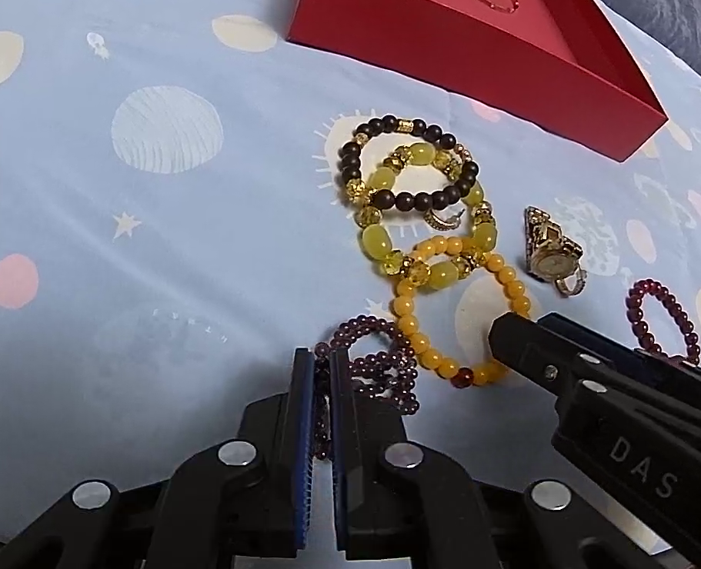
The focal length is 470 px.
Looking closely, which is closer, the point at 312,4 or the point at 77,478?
the point at 77,478

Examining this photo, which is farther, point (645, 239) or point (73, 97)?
point (645, 239)

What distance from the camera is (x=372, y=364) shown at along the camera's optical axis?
160 mm

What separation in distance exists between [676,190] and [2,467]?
17.15 inches

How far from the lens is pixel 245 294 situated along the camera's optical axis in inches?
6.04

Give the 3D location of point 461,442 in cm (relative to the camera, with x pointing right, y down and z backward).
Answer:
(3.9, 5.6, -15.8)

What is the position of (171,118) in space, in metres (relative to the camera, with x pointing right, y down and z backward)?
(-0.072, -0.066, -0.172)

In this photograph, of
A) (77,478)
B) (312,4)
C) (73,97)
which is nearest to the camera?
(77,478)

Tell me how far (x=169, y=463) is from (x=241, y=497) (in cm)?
6.3

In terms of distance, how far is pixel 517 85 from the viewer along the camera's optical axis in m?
0.234

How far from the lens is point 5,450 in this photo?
4.11 inches

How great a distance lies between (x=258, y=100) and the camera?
193mm

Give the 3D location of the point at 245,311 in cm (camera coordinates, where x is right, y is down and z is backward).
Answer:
(-3.4, 0.9, -15.1)

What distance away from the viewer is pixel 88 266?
0.137 metres

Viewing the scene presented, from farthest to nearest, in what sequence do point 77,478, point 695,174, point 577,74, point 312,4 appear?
1. point 695,174
2. point 577,74
3. point 312,4
4. point 77,478

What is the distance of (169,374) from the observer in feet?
0.438

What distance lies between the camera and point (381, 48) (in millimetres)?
220

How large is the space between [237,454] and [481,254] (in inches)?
5.76

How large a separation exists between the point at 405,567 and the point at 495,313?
104 millimetres

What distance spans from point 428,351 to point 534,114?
0.171 meters

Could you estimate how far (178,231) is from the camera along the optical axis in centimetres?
15.4

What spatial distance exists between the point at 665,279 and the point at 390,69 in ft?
0.685
